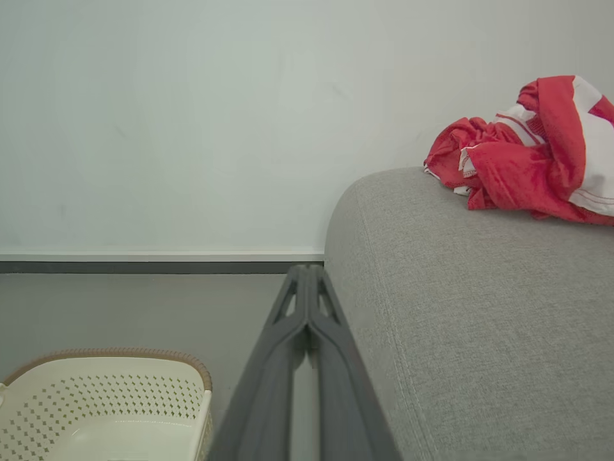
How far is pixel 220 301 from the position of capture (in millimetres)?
706

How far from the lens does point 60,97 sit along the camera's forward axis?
1.856 feet

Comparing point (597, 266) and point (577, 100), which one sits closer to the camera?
point (597, 266)

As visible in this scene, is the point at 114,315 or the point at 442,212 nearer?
the point at 442,212

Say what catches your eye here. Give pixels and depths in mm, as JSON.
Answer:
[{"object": "basket", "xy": [114, 397], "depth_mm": 467}, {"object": "seat", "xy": [511, 319], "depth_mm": 229}, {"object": "clothing", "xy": [548, 159], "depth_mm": 307}]

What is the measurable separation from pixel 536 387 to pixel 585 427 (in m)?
0.029

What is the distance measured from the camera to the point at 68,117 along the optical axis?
23.08 inches

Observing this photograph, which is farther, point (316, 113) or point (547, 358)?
point (316, 113)

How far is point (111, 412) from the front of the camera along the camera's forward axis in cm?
47.6

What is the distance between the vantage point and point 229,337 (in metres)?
0.626

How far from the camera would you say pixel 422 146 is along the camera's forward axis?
616 mm

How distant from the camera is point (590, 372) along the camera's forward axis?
0.190m

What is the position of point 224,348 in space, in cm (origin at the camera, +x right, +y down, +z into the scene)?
(-15.8, 22.5, 60.3)

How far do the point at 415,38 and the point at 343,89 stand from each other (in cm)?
14.2

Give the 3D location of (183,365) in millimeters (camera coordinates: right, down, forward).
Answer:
(-167, 182, 424)

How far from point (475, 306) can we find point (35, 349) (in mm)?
773

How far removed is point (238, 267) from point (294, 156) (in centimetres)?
31.5

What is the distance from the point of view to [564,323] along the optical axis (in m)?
0.219
